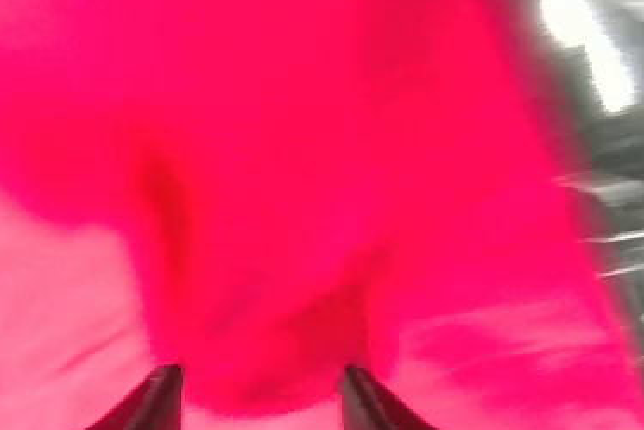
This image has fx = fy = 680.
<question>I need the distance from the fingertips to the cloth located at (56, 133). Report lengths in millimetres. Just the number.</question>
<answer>73</answer>
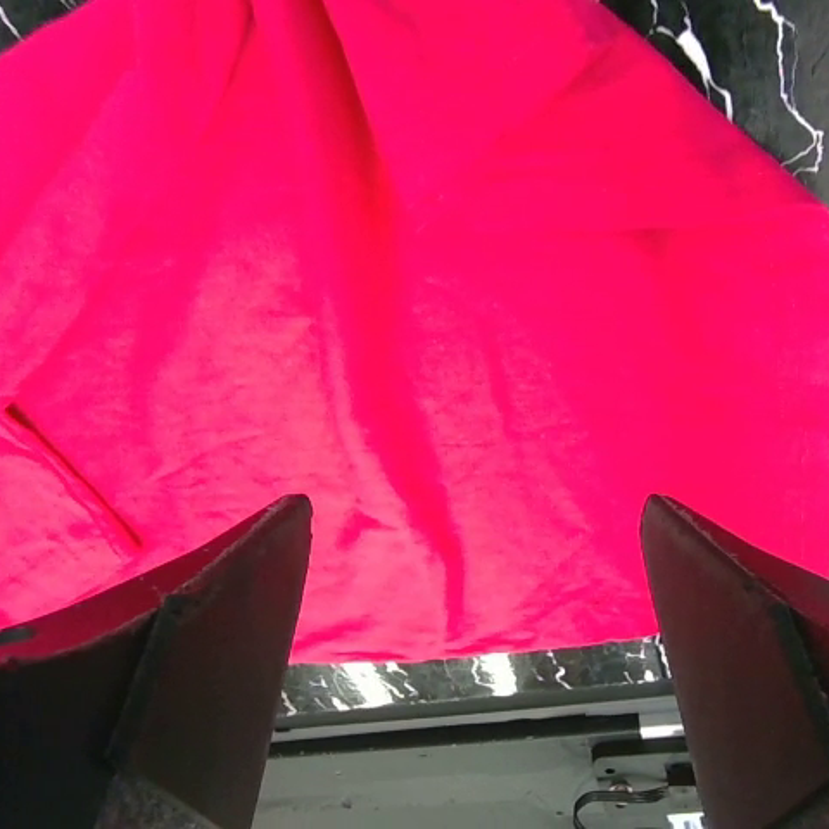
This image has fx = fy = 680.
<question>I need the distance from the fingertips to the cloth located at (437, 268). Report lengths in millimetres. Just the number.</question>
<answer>134</answer>
